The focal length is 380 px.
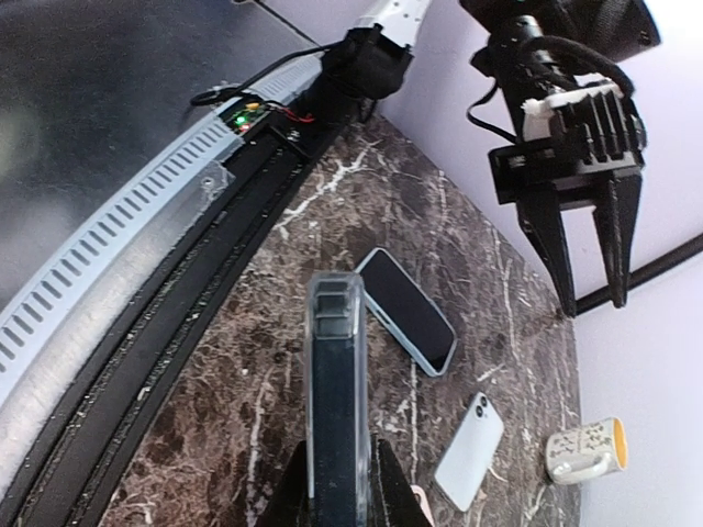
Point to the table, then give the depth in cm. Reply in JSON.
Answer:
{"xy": [461, 209], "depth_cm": 64.5}

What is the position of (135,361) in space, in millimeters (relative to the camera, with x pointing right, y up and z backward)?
(-141, -67, -227)

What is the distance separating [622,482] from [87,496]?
79.4 cm

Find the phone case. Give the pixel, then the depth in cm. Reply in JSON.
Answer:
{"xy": [337, 361], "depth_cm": 6.2}

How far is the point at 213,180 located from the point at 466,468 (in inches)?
15.75

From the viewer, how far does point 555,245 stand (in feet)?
0.61

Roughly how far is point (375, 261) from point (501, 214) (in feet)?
1.46

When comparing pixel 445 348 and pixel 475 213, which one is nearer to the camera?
pixel 445 348

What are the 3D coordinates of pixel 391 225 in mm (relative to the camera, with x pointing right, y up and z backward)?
(65, 50, -481)

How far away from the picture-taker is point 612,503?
468 millimetres

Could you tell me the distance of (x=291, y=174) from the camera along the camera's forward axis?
0.41 metres

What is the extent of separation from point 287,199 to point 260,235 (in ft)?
0.20

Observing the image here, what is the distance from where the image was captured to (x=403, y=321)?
39.6 cm

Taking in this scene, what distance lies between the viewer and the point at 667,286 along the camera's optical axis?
64.3 centimetres

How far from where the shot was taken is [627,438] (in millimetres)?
529

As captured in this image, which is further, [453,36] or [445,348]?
[453,36]

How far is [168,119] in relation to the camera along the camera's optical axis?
33.1 cm

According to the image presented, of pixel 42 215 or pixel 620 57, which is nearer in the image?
pixel 620 57

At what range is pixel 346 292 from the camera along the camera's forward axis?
2.61 inches
